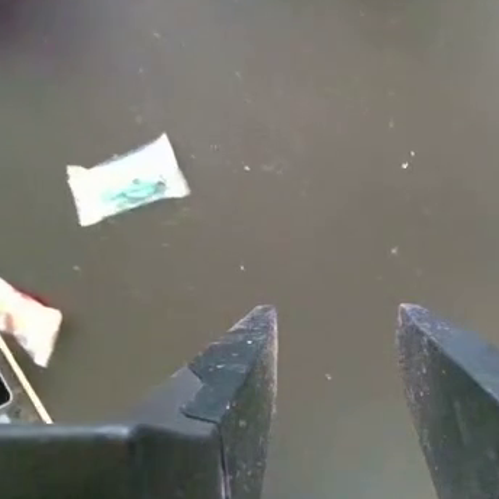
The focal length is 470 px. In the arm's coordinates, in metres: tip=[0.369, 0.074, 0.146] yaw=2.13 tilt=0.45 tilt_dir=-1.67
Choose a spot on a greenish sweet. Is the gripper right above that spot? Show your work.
Greenish sweet: pixel (126, 182)
Spot straight below the gripper: (421, 256)
Offset right in the picture ≈ -0.186 m
Offset up in the picture ≈ 0.041 m
Picture right, in the arm's axes = (cos(yaw), sin(yaw)) = (cos(2.13), sin(2.13)) = (-0.531, 0.848)
Picture up, in the arm's axes = (-sin(yaw), cos(yaw)) = (-0.848, -0.531)
Move = offset right × picture right + offset up × picture up = -0.186 × (-0.531, 0.848) + 0.041 × (-0.848, -0.531) = (0.064, -0.179) m
Target = tip + move = (0.369, 0.074) + (0.064, -0.179) = (0.433, -0.105) m
Length of the move = √(0.064² + (-0.179)²) = 0.190 m
Lined up (within 0.02 m)? 0.190 ≥ 0.02, so no
